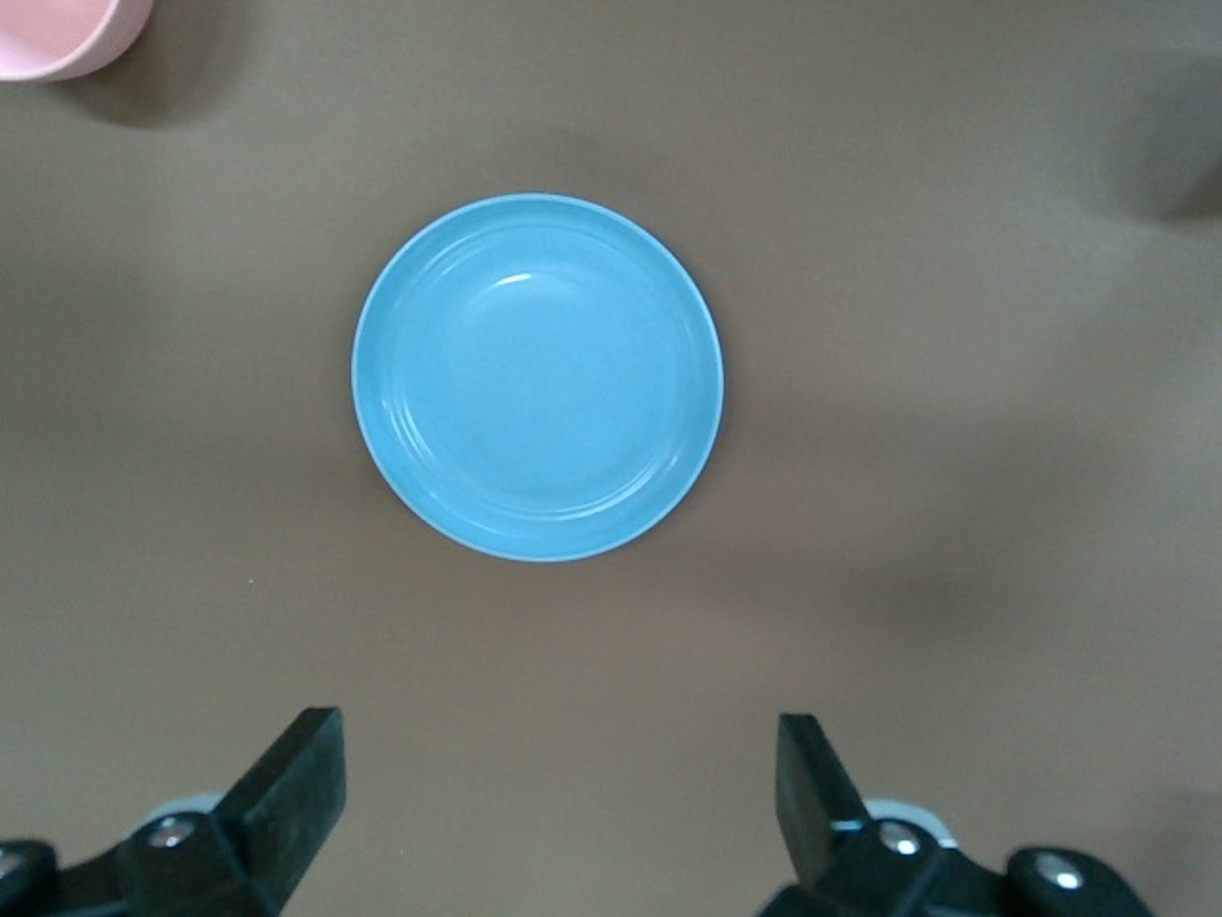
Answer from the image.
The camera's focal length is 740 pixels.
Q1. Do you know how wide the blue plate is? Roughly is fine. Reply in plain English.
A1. The estimated width of the blue plate is 200 mm.

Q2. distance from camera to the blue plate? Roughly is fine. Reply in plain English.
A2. Seen from the camera, the blue plate lies at a depth of 411 mm.

